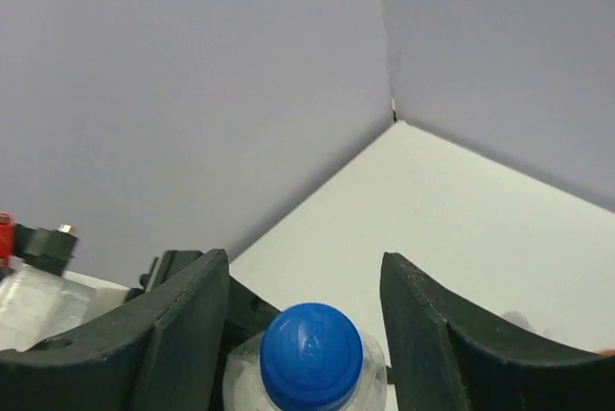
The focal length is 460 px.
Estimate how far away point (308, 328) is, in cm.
13.1
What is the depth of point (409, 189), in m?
0.870
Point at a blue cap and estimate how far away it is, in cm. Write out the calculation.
Pixel: (310, 350)
Opposite edges: (260, 361), (362, 361)
Size in the image = 362 - 260 = 102 px
Actual size ~ 3.0 cm
Distance = focal length * actual size / size in the image = 460 * 3.0 / 102 = 13.5 cm
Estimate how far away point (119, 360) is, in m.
0.063
